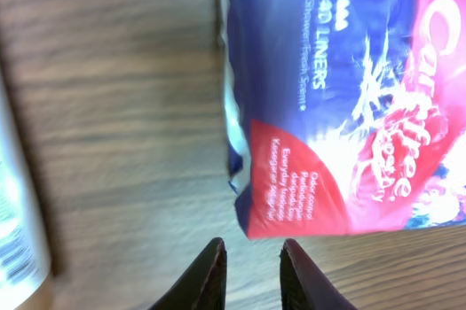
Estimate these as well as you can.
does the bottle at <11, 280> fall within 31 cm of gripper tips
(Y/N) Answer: Y
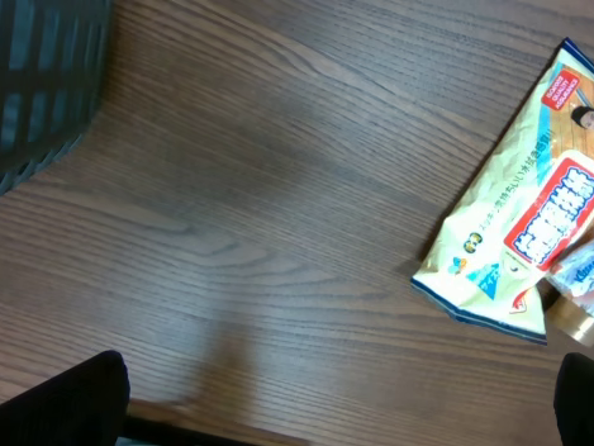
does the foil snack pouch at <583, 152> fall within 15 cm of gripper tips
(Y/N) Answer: N
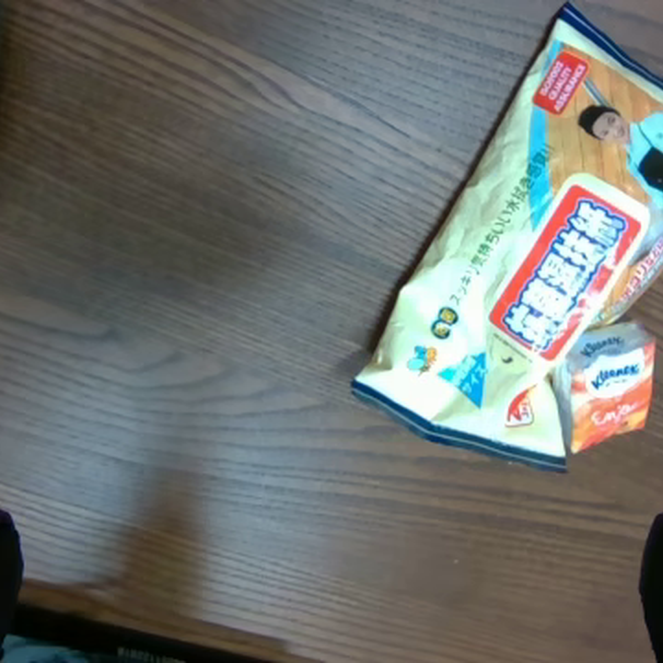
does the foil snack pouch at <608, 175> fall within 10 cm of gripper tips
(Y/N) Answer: N
